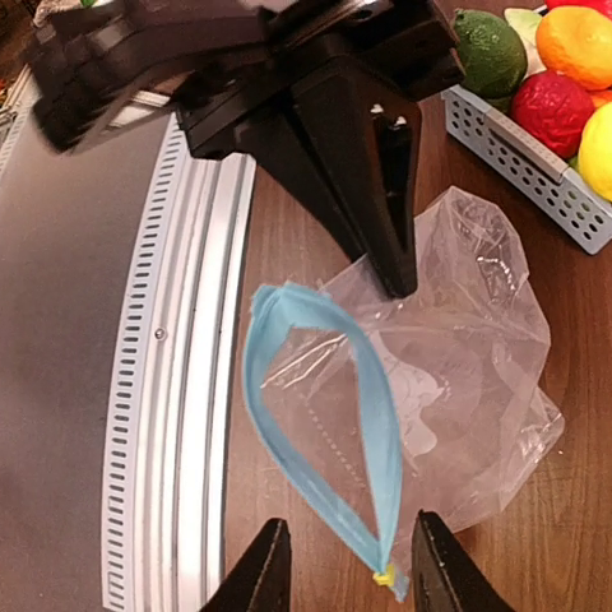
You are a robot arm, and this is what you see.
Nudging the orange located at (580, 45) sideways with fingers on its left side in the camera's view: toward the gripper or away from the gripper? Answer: away from the gripper
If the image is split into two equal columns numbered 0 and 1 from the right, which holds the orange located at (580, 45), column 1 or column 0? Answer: column 0
